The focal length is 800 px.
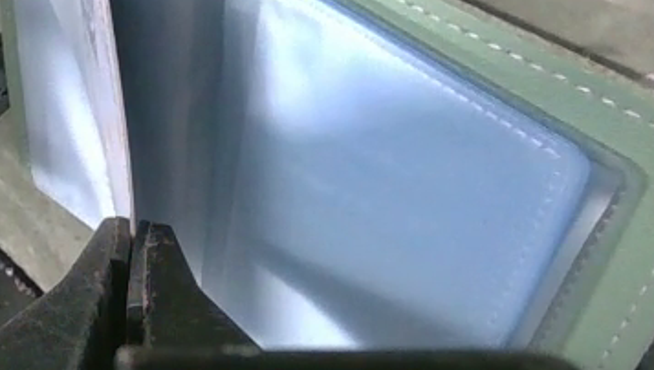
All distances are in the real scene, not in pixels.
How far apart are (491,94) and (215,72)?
60 mm

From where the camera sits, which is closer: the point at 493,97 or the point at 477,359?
the point at 477,359

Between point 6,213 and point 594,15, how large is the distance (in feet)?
0.756

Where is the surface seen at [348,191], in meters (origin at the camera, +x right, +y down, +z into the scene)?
(0.003, 0.001, 0.141)

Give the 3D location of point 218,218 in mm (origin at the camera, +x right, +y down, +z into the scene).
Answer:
(-24, 7, 172)

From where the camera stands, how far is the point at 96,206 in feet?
0.642

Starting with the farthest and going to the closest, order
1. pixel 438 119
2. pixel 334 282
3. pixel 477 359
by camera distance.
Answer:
pixel 334 282 > pixel 438 119 > pixel 477 359

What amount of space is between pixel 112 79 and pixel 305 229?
1.99 inches

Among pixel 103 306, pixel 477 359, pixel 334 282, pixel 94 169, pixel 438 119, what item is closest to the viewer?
pixel 477 359

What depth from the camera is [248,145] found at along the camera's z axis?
0.508 feet

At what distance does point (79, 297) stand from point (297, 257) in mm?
64

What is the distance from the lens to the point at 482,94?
11.6 centimetres

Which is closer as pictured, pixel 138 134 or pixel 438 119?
pixel 438 119

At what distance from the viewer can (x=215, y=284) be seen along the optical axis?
183 mm

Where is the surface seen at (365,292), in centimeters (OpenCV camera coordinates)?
(0.6, 1.9, 14.9)

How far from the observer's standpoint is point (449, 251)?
13.1 centimetres

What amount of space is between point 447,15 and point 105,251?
0.201 ft

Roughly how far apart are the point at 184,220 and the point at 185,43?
0.043 m

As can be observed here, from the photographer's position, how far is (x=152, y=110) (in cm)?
16.6

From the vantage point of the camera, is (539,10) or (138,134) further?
(138,134)

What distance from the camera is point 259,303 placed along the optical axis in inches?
6.85

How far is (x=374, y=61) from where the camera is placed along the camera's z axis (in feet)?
0.411

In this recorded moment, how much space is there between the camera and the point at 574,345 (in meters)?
0.123
